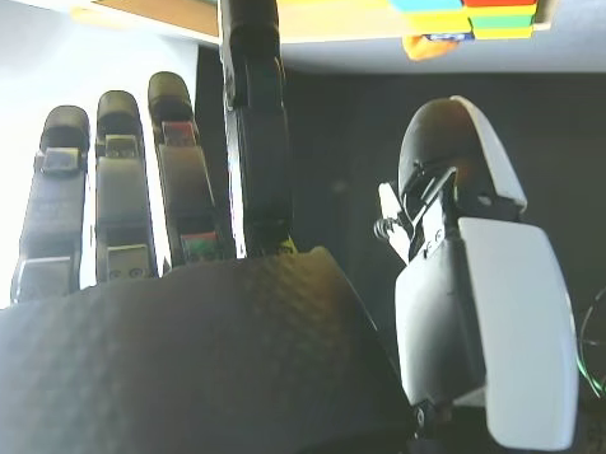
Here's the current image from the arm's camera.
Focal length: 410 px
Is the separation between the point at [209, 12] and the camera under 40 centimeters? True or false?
True
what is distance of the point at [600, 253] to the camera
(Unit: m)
0.72 meters
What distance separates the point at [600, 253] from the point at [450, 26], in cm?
69 centimeters
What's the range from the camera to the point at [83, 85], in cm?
43 centimeters
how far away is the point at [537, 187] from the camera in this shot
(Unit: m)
0.71 meters
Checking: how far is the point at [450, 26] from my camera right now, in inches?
9 inches
